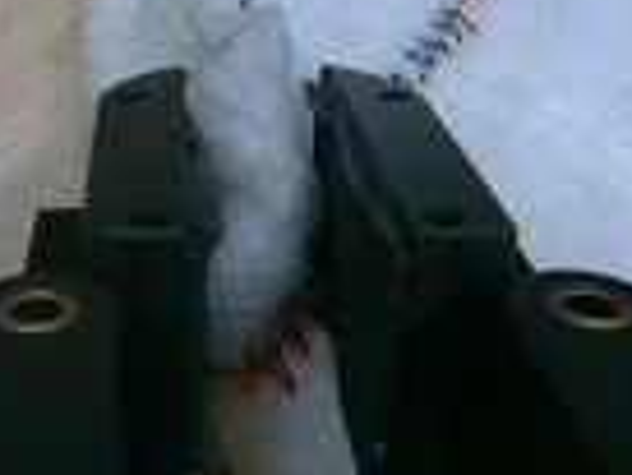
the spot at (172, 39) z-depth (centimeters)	10.3
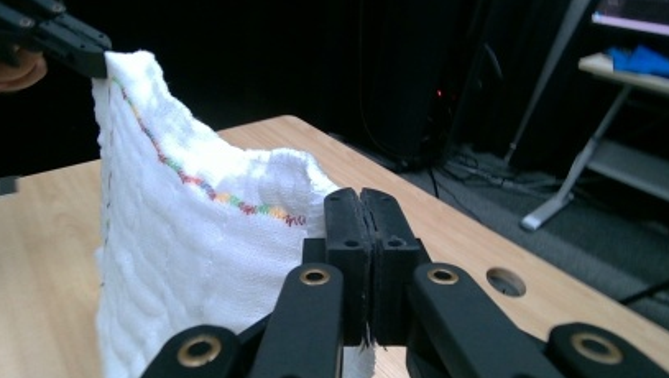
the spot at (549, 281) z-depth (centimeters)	46.9
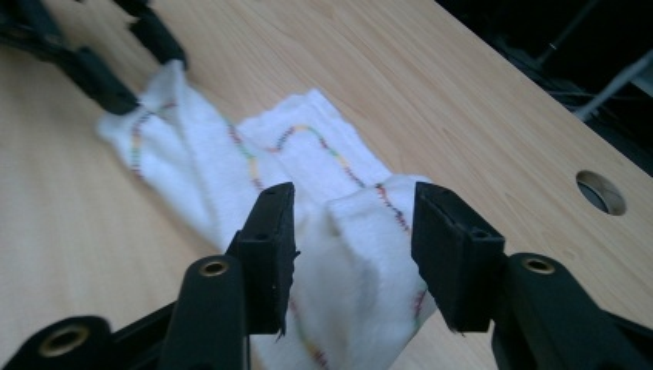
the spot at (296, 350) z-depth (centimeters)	16.4
